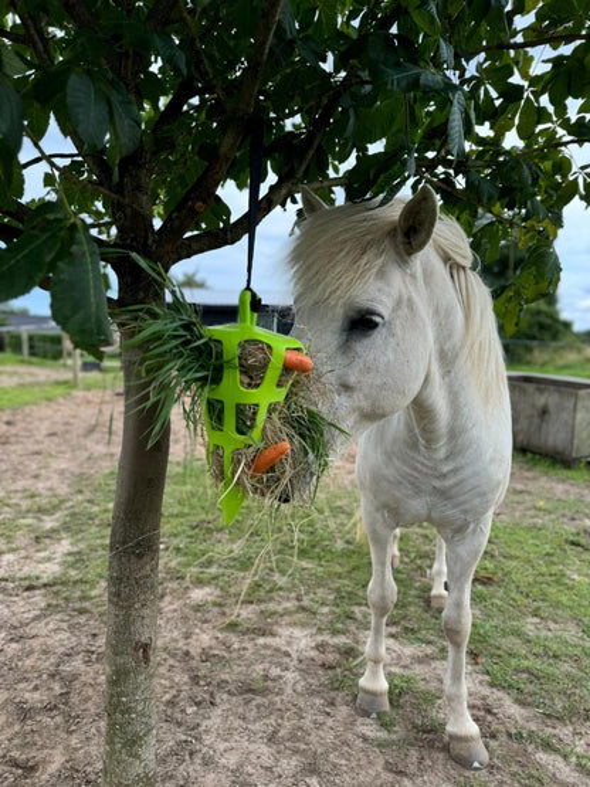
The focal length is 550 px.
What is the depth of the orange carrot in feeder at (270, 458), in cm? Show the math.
Edge pixels: (251, 471), (287, 442)
Real size ~ 10.7 cm
Size in the image = sqrt((287 - 251)**2 + (471 - 442)**2) = 46 px
Distance from the camera = focal length * real size / size in the image = 550 * 10.7 / 46 = 127.9 cm
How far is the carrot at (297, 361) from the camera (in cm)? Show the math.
Edge pixels: (283, 363), (312, 363)
Real size ~ 6.7 cm
Size in the image = 312 - 283 = 29 px
Distance from the camera = focal length * real size / size in the image = 550 * 6.7 / 29 = 127.1 cm
